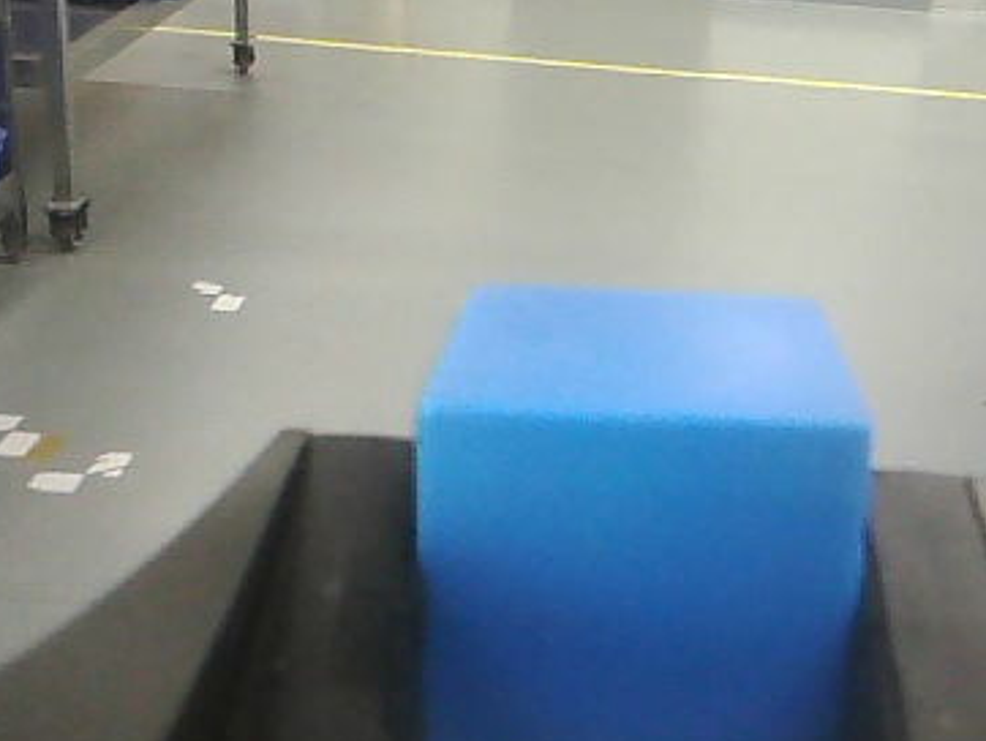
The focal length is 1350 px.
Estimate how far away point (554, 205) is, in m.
3.105
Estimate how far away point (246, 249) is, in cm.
273.4
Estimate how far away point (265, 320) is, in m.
2.434
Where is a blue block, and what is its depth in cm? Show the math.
Location: (644, 464)
Endpoints: (421, 539), (861, 558)
Apparent span = √((861 - 421)² + (558 - 539)²) = 440 px
Real span ≈ 3.2 cm
Distance = focal length × real span / apparent span = 1350 × 3.2 / 440 = 9.8 cm
